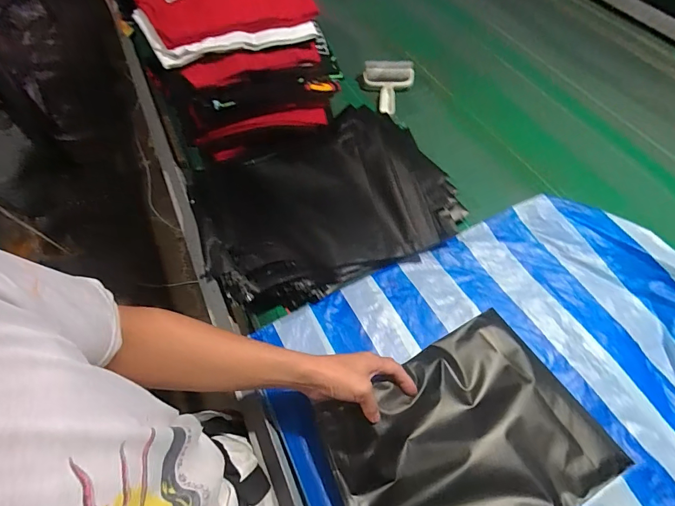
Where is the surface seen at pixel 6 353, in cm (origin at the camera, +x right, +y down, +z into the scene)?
(-18.6, 5.6, 22.1)

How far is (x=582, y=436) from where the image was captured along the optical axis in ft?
1.679

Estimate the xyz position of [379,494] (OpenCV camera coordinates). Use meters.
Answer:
(0.053, 0.299, 0.486)

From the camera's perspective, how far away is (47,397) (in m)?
0.227

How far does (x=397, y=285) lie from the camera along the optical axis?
0.661m

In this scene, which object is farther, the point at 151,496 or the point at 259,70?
the point at 259,70

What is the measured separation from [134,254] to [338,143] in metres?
1.538

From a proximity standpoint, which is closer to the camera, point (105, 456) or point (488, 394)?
point (105, 456)

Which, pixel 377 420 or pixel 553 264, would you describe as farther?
pixel 553 264

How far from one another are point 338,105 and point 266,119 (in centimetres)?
15.5

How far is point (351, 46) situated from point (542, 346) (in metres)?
1.002

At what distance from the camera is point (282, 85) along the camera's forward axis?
73.7cm

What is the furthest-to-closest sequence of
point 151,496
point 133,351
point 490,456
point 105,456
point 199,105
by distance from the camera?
point 199,105 > point 490,456 > point 133,351 > point 151,496 > point 105,456

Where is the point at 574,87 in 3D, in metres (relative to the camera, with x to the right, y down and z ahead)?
(0.525, -0.367, 0.864)

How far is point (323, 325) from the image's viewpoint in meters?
0.632

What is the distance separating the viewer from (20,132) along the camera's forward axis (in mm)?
1749

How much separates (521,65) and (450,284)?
56.9 centimetres

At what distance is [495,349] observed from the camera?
583 millimetres

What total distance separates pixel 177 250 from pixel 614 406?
1.629 m

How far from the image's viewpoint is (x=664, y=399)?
1.779 feet

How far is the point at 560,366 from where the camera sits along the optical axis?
575 mm

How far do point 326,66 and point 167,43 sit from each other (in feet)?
0.963

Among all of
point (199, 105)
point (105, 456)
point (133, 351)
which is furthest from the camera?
point (199, 105)
